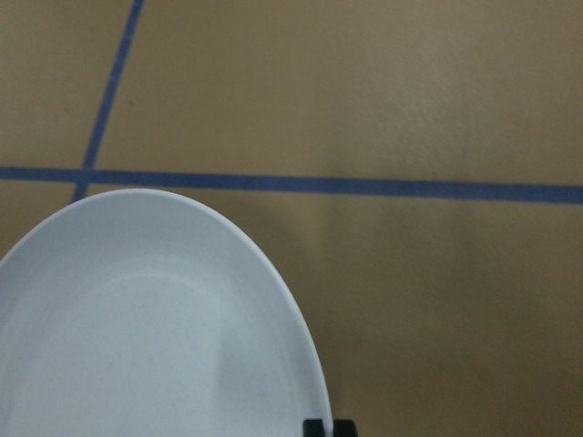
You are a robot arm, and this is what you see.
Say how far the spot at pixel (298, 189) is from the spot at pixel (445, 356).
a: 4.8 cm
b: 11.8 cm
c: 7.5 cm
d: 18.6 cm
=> b: 11.8 cm
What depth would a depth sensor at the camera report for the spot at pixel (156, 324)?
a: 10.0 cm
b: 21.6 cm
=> b: 21.6 cm
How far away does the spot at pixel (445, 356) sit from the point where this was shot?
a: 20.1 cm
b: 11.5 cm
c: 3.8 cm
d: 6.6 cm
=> a: 20.1 cm
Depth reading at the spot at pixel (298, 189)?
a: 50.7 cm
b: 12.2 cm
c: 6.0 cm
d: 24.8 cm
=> d: 24.8 cm
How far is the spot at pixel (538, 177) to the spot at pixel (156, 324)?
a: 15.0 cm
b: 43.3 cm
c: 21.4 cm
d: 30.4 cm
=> c: 21.4 cm
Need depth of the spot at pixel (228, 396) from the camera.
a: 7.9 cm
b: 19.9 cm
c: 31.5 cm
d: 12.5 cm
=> b: 19.9 cm
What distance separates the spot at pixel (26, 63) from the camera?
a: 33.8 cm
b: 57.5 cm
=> a: 33.8 cm
